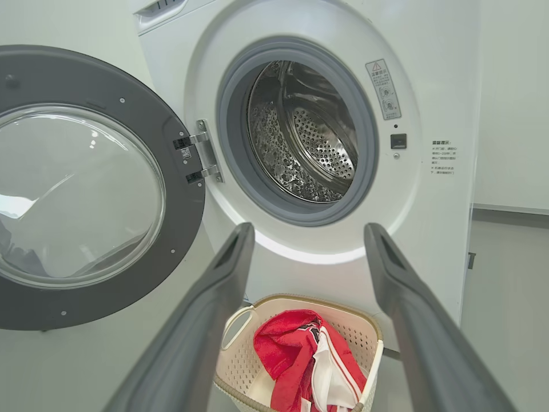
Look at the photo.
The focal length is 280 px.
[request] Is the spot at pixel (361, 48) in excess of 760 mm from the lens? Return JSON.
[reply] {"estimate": false}
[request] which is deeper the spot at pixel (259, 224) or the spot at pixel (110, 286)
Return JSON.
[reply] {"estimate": "spot at pixel (259, 224)"}
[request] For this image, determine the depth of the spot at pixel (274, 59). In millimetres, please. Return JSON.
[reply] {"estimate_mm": 450}
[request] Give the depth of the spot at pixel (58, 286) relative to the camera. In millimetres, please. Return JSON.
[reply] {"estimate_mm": 465}
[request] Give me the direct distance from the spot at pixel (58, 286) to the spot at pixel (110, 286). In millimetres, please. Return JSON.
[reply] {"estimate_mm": 74}
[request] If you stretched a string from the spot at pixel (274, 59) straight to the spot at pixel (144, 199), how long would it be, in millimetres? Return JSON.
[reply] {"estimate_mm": 330}
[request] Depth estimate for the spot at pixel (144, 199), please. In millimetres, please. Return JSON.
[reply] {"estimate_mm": 533}
